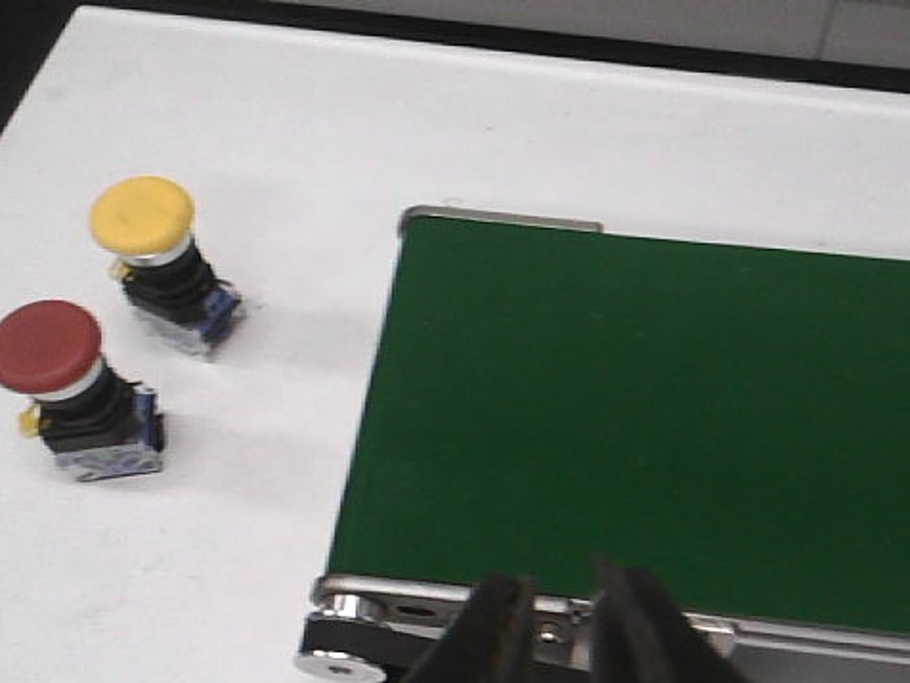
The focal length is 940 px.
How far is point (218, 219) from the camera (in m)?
0.452
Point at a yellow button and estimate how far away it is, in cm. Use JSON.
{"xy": [144, 215], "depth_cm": 35.5}
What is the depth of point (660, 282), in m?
0.354
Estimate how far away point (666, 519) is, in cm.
30.4
